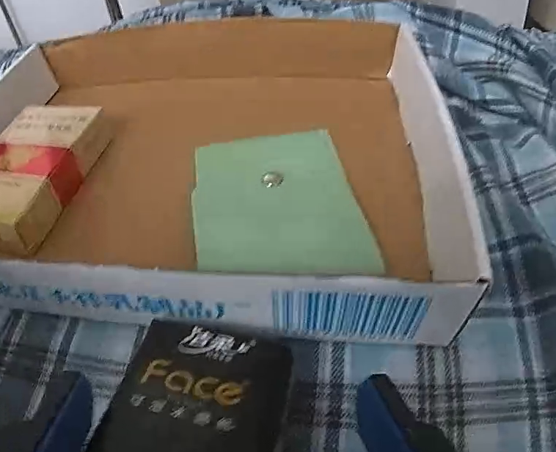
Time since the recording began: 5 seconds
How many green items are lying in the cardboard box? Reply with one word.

One

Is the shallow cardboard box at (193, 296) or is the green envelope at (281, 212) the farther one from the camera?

green envelope

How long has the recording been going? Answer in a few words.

5 seconds

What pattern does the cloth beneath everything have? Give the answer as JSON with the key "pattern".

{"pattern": "plaid"}

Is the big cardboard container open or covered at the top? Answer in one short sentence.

It is open at the top.

